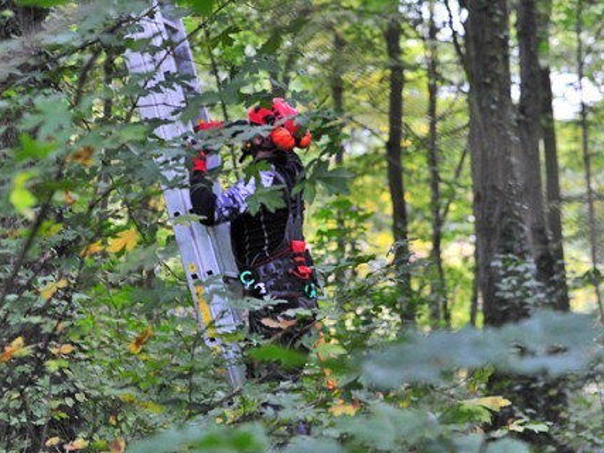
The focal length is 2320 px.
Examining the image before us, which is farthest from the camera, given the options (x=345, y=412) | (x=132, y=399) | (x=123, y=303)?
(x=123, y=303)

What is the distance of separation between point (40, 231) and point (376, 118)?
87.0ft

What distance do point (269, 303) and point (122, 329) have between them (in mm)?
2348

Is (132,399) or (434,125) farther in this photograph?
(434,125)

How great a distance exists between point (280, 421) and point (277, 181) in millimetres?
5374

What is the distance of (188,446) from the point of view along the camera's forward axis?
6092 mm

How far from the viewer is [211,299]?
856 cm

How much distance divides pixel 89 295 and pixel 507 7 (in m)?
16.1

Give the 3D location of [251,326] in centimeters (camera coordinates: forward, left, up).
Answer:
(1187, 26, -51)

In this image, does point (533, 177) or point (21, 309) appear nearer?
point (21, 309)

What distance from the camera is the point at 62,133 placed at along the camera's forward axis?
226 inches

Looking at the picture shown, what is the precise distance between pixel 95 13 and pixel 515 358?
93.0 inches

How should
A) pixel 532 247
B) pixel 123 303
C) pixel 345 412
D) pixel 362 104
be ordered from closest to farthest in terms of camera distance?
pixel 345 412
pixel 123 303
pixel 532 247
pixel 362 104

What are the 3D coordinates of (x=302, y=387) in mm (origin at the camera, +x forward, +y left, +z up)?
(8776, 0, -606)

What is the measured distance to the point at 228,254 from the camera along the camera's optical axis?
1349 cm

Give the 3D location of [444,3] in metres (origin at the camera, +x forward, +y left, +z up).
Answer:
(27.76, -1.70, 2.66)

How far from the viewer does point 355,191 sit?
34594mm

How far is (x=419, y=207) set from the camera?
41692mm

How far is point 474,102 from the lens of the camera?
25.5m

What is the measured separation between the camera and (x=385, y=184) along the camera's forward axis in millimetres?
40457

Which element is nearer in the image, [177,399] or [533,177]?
[177,399]

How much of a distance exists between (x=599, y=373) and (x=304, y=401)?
16.0m

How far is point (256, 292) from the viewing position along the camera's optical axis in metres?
13.2
